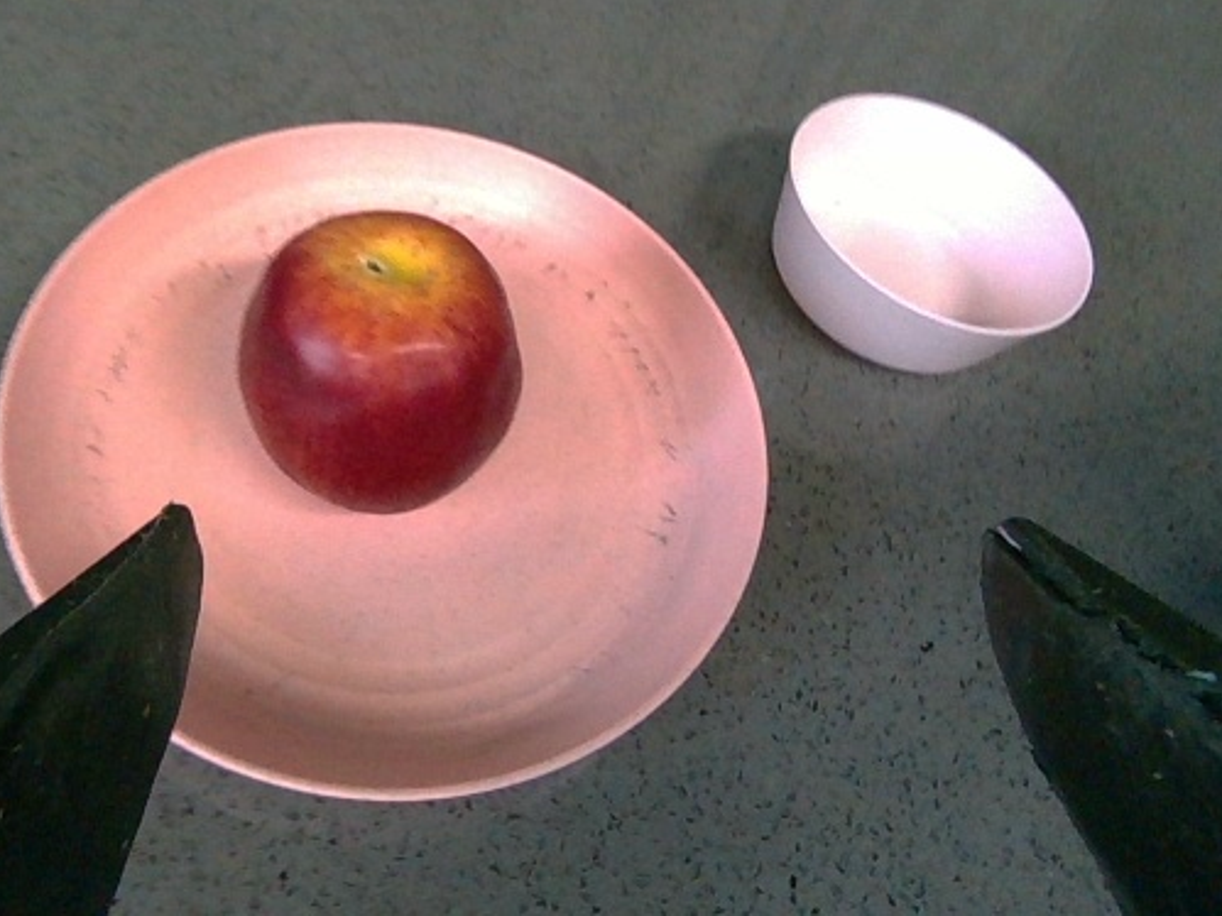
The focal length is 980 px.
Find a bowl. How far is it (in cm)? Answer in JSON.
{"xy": [929, 243], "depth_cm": 40.4}
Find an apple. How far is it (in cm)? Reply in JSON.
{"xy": [380, 371], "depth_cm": 23.8}
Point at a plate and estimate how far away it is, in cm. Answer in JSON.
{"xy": [451, 647], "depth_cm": 26.9}
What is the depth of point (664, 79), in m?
0.450
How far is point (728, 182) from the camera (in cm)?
41.3
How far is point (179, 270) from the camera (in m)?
0.325
